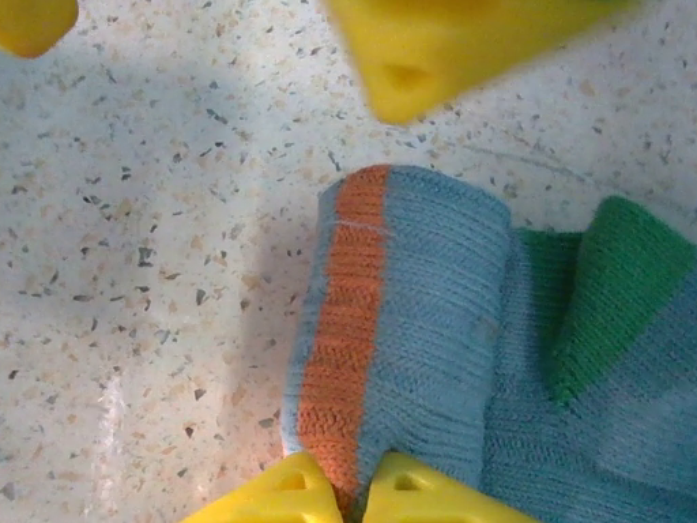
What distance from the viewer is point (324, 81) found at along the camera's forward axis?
0.490 feet

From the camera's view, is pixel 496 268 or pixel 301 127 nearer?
pixel 496 268

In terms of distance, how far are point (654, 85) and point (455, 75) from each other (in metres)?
0.13

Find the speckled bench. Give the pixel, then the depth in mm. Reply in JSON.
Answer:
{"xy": [76, 297], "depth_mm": 128}

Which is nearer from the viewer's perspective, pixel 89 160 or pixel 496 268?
pixel 496 268

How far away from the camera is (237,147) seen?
14.2 cm

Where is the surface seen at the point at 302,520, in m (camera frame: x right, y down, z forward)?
(-0.006, 0.035, 0.069)

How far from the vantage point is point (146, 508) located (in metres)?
0.11

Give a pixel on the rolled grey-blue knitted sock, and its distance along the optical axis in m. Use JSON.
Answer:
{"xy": [422, 297], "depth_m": 0.098}

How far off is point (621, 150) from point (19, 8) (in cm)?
13.8

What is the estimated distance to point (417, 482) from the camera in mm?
78

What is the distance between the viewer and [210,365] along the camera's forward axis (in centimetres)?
12.2

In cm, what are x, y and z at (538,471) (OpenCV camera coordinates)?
(3.9, 4.3, 10.7)

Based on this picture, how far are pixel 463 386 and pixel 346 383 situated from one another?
24 millimetres

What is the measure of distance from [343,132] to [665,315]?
88 mm

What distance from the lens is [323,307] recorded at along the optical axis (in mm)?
99

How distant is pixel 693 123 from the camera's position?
14.5cm

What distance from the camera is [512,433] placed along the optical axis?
0.362ft
